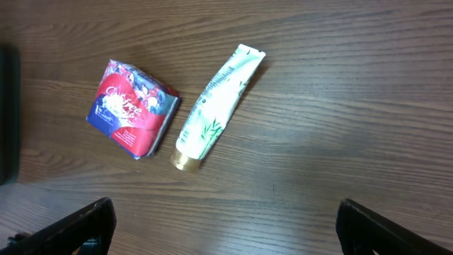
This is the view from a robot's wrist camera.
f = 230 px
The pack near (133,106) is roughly 13.3 cm across.
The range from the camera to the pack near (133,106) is 35.7 cm.
